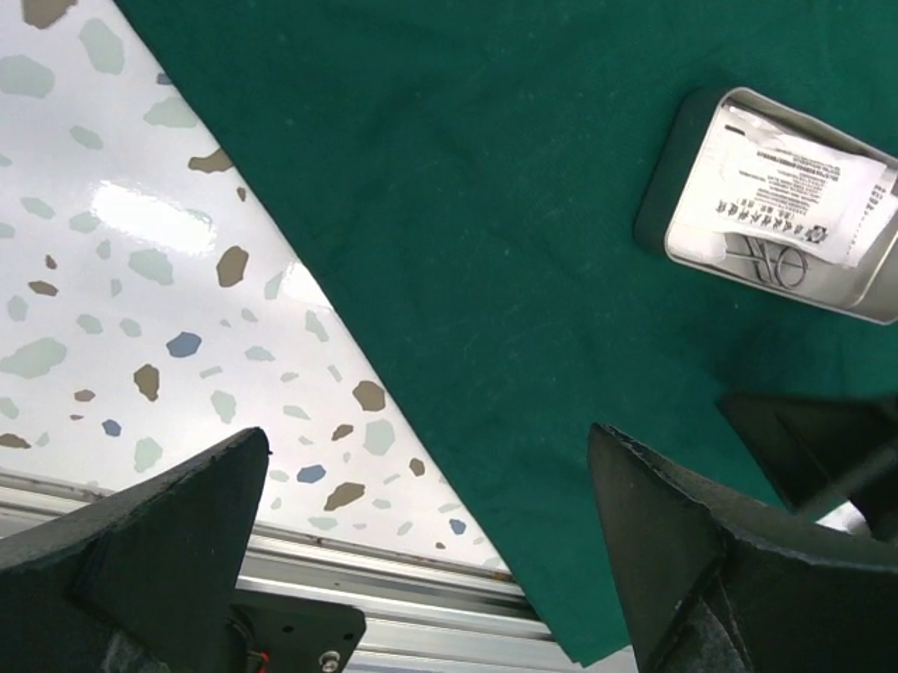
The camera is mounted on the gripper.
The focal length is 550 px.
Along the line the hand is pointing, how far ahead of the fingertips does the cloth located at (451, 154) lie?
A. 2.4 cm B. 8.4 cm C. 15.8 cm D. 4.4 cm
C. 15.8 cm
